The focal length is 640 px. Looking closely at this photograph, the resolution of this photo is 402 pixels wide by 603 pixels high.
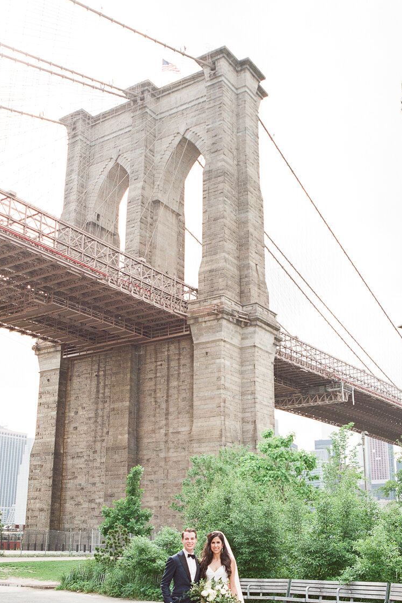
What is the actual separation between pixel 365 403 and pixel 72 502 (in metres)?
28.4

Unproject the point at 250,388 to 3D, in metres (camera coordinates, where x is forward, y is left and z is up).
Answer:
(28.74, -2.26, -3.93)

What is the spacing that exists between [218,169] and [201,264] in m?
4.94

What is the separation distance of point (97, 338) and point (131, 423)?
197 inches

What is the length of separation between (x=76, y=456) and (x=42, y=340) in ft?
20.6

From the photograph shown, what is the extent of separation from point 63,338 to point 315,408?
2856 centimetres

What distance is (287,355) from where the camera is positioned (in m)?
38.1

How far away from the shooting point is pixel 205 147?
1326 inches

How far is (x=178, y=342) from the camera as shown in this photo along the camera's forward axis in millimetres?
30880

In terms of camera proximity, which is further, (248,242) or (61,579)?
(248,242)

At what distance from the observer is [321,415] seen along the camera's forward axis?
193ft

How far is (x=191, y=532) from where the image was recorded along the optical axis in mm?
5712

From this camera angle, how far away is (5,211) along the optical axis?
76.5 ft

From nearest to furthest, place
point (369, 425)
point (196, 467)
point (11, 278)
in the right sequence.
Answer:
1. point (196, 467)
2. point (11, 278)
3. point (369, 425)

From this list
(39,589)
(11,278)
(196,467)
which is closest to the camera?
(39,589)

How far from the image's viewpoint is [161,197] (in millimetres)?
35906

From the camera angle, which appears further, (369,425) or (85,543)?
(369,425)

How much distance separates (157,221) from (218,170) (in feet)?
16.6

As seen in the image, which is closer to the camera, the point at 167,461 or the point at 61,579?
the point at 61,579

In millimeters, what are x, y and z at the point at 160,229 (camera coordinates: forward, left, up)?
(35129, 2206, 3920)

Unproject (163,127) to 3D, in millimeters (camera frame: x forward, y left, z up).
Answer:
(37300, 2104, 9930)

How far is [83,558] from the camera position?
1049 inches

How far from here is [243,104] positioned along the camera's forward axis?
34.1 m
